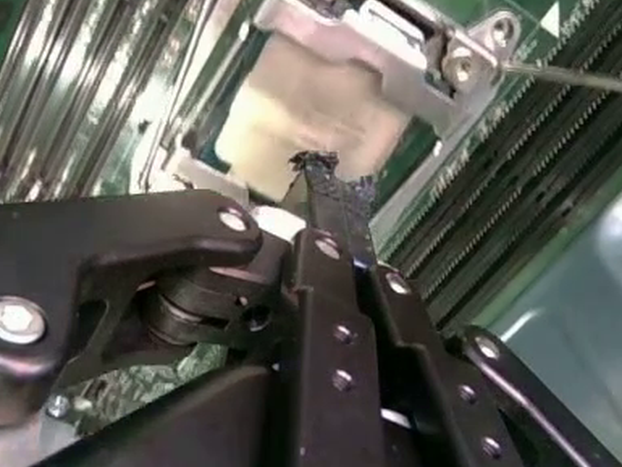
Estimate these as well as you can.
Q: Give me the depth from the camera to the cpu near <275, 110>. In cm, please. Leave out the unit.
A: 16.5
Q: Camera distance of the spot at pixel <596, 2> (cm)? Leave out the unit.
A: 16.6
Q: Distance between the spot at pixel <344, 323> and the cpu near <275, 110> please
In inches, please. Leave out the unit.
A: 3.3
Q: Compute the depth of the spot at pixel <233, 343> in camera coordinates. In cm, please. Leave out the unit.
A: 11.3
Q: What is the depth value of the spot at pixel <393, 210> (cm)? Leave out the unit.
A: 18.9
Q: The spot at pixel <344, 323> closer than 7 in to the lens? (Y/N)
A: Y.
